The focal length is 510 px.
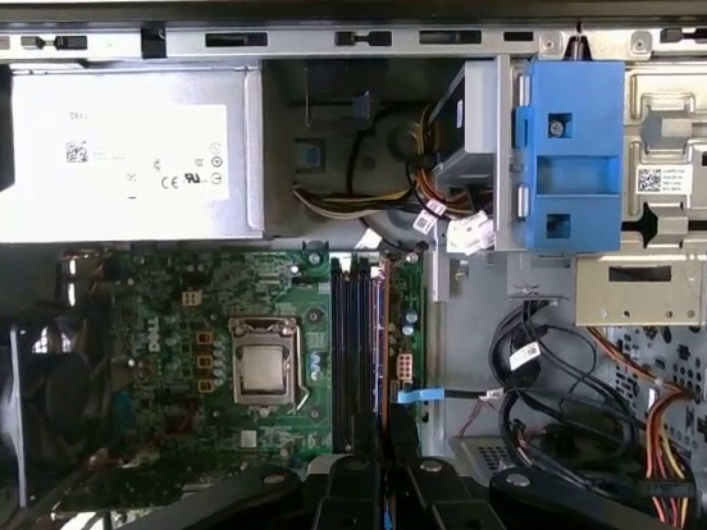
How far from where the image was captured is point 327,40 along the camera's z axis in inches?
8.63

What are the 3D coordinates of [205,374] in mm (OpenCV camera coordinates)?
(-113, 83, 381)

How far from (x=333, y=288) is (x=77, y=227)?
0.183 meters

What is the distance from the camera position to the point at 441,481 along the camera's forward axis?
10.7 cm

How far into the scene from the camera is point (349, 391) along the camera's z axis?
376 millimetres

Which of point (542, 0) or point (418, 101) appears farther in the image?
point (418, 101)

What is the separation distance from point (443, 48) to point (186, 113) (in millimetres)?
118

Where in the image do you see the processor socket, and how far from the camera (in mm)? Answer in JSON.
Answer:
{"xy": [263, 368], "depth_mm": 376}

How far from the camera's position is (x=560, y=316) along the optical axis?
396 mm

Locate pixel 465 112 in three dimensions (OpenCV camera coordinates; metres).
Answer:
(0.050, -0.068, 0.229)

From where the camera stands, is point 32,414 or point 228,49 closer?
point 228,49

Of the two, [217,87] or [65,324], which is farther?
[65,324]

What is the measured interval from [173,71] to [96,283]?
0.588 ft

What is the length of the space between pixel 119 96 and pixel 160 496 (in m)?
0.248

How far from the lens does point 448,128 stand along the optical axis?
27.3cm

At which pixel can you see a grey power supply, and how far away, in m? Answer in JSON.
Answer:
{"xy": [112, 156], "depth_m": 0.230}

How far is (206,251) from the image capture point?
0.377m

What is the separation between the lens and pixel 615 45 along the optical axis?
0.221m

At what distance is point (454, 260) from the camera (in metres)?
0.392
